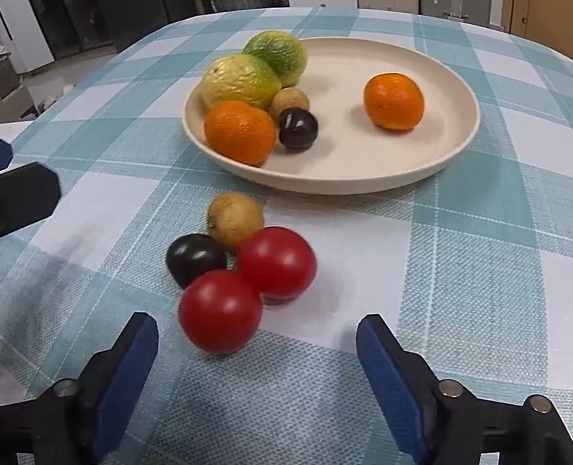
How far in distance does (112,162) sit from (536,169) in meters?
0.306

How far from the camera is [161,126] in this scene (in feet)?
0.829

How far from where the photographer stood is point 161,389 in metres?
0.127

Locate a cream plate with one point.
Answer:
[451,152]

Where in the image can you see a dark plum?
(194, 260)

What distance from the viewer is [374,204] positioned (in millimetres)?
178

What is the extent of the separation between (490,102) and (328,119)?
15.4 cm

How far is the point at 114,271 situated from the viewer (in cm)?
16.5

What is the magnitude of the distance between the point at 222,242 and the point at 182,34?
0.454 metres

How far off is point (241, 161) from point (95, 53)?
2.744 meters

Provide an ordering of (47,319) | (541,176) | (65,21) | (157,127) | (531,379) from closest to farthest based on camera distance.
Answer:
(531,379), (47,319), (541,176), (157,127), (65,21)

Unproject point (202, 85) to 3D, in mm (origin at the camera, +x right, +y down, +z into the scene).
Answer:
(-57, -102, 214)

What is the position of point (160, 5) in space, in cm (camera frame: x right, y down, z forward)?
(-71.7, -136.7, 158.8)

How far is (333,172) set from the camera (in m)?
0.192

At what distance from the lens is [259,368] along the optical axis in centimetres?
12.9

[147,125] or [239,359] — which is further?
[147,125]

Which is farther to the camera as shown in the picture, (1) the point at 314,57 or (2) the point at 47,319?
(1) the point at 314,57

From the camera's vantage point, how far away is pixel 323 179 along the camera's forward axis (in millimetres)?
152

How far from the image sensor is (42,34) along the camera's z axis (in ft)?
6.419

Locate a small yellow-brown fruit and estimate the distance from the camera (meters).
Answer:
(235, 219), 0.147 meters
